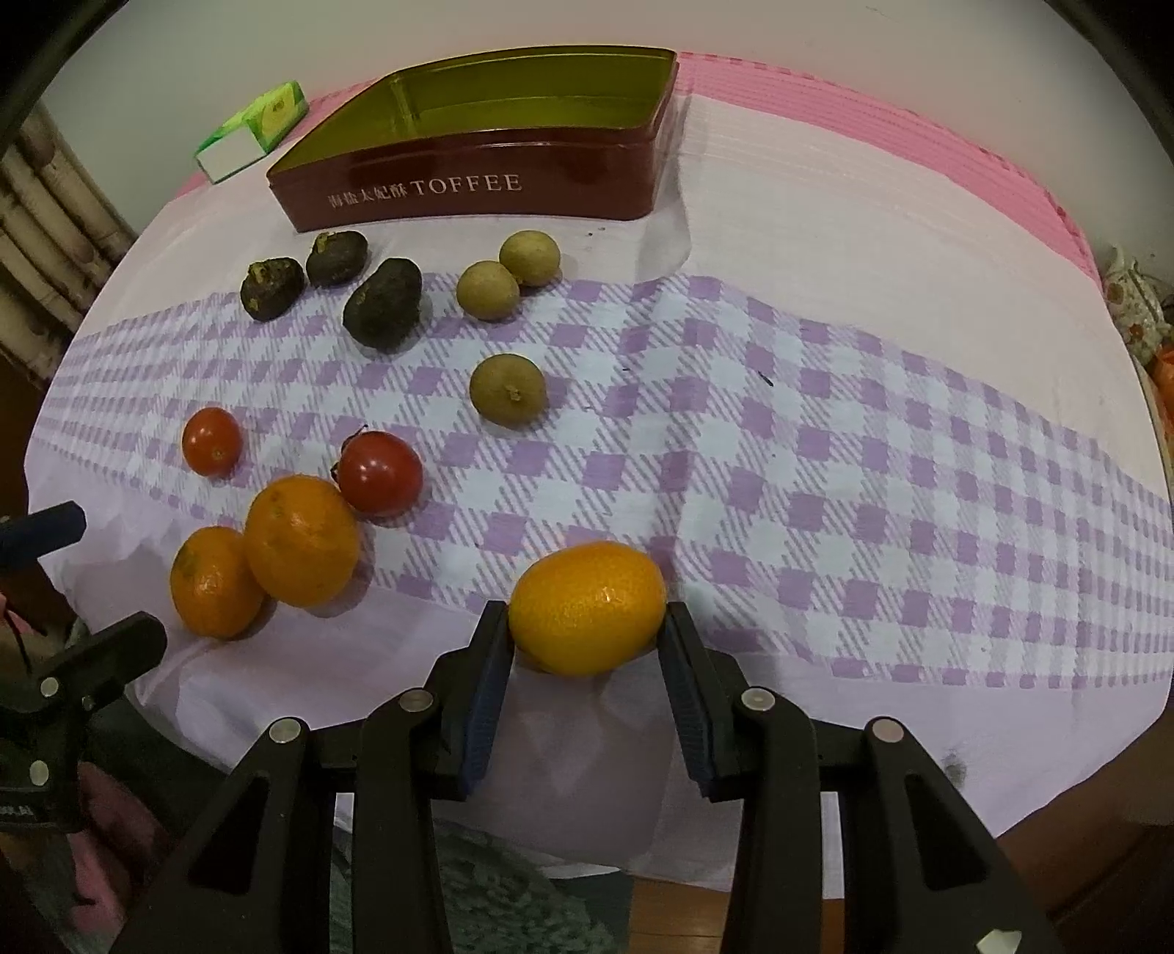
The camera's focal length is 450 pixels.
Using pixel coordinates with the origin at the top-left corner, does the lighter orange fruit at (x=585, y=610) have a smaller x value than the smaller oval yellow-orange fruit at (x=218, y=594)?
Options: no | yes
no

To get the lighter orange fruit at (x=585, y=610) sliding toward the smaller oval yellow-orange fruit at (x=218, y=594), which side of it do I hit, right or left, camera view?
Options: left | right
right

